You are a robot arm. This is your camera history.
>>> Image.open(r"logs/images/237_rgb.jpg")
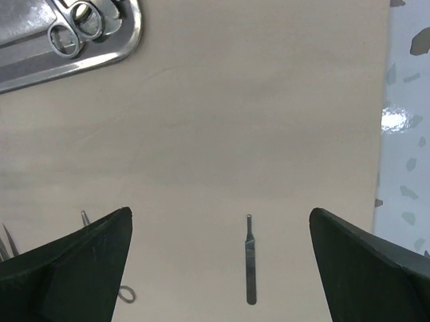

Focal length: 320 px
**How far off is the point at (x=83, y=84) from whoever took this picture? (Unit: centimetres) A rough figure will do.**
28 cm

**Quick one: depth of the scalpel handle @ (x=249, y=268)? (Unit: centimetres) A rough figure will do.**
33 cm

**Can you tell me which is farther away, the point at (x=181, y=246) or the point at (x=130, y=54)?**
the point at (x=181, y=246)

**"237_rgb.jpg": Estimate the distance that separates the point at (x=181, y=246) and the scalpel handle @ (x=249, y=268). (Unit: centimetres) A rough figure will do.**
8 cm

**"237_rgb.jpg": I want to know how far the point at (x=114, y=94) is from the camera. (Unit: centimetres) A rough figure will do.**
28 cm

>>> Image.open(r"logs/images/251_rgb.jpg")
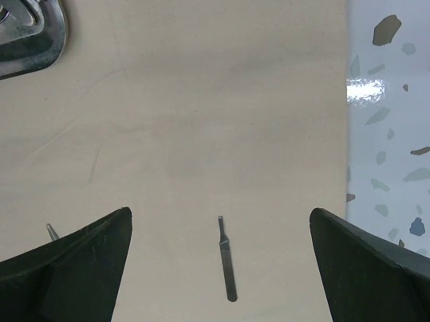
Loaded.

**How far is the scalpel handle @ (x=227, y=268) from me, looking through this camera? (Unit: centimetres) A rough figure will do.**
33 cm

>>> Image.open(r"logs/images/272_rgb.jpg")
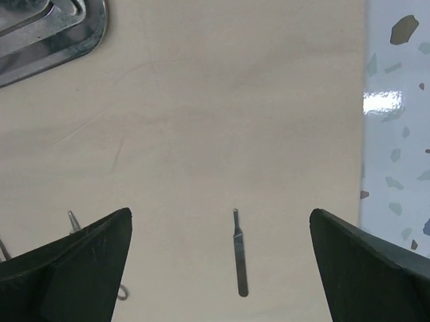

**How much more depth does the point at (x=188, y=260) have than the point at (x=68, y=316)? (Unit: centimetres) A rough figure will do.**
26 cm

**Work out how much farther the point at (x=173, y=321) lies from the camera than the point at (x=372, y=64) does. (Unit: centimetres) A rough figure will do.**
19 cm

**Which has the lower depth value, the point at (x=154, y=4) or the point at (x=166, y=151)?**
the point at (x=154, y=4)

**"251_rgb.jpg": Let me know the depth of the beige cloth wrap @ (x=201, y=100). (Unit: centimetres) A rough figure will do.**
24 cm

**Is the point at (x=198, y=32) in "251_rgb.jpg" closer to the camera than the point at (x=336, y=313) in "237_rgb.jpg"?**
nope

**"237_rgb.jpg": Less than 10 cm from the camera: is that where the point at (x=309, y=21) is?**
nope

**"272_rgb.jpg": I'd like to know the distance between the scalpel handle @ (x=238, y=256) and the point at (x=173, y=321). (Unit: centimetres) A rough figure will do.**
16 cm

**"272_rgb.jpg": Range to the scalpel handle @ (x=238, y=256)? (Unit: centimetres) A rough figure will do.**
33 cm

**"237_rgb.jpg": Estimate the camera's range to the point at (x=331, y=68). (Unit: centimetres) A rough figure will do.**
23 cm

